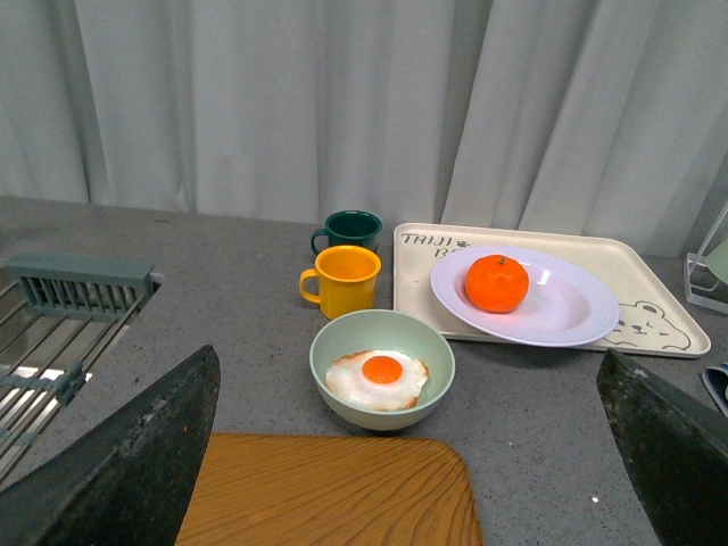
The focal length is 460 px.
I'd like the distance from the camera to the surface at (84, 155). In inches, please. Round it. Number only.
30
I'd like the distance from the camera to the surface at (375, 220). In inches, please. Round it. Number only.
25
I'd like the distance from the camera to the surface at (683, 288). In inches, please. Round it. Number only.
26
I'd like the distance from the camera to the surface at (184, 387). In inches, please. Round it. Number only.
3
